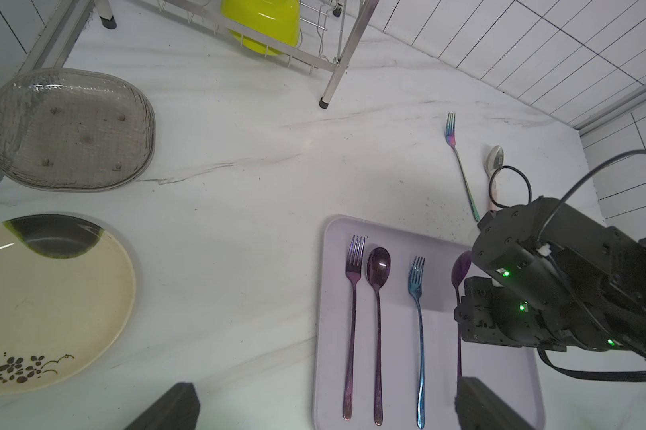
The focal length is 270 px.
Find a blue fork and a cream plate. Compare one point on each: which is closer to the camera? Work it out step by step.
Blue fork: pixel (415, 274), depth ≈ 41.1 cm
Cream plate: pixel (28, 297), depth ≈ 25.0 cm
Comparison: 25.0 < 41.1
Closer to the camera: cream plate
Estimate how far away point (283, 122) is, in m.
0.410
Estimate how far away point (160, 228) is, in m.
0.309
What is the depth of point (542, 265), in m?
0.196
